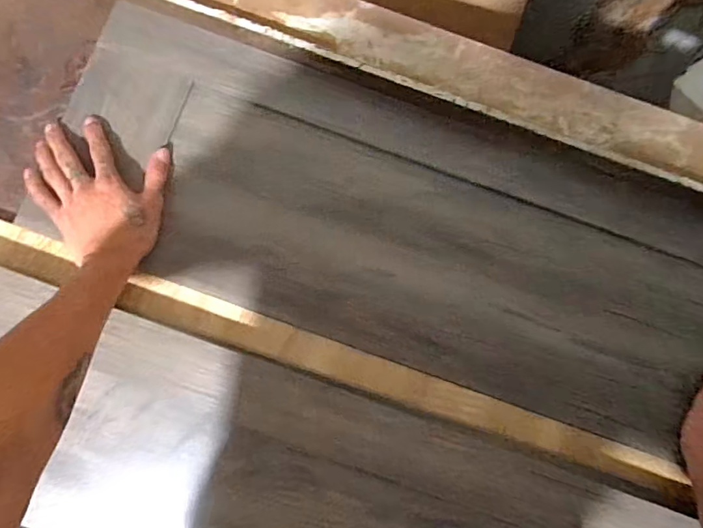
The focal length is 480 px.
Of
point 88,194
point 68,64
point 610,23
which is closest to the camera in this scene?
point 88,194

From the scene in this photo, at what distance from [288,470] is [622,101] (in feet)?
1.74

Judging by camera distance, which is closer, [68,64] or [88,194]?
[88,194]

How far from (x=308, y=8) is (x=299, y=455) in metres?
0.47

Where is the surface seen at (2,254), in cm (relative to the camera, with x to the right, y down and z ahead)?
(-36.8, -1.1, 48.7)

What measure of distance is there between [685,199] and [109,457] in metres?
0.64

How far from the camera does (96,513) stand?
18.02 inches

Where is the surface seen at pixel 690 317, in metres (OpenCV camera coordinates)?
(0.373, 0.056, 0.553)

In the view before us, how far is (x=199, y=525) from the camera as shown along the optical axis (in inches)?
18.74

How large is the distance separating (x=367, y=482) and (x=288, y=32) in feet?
1.55

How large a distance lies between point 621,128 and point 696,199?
106 millimetres

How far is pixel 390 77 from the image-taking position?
49.9 cm

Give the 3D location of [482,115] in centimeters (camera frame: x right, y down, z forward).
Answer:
(13.8, -15.9, 50.1)

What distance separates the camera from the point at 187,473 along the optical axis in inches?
18.66

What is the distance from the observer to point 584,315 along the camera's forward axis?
545 mm

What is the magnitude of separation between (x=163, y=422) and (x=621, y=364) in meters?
0.48

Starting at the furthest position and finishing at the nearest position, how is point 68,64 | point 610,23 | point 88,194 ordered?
point 610,23 > point 68,64 > point 88,194

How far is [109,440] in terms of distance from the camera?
46.5 cm

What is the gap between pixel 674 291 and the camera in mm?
549

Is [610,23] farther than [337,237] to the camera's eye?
Yes

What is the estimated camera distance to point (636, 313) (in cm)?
54.7

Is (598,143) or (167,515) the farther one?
(598,143)

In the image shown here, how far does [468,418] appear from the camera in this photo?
50.6cm
